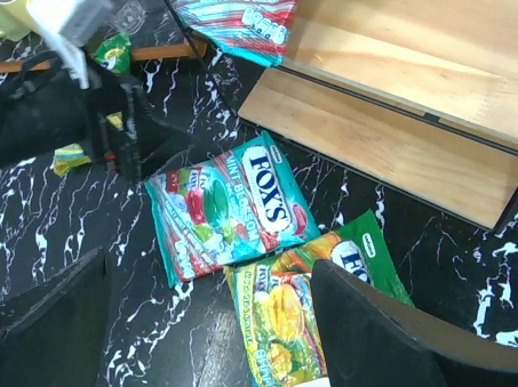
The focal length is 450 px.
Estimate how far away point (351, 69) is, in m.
0.315
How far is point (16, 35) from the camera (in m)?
0.712
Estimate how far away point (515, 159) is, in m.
0.397
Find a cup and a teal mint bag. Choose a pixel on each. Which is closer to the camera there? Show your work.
Cup: pixel (127, 19), depth ≈ 60.8 cm
Teal mint bag: pixel (233, 208), depth ≈ 47.1 cm
Comparison: 47.1 < 60.8
Closer: teal mint bag
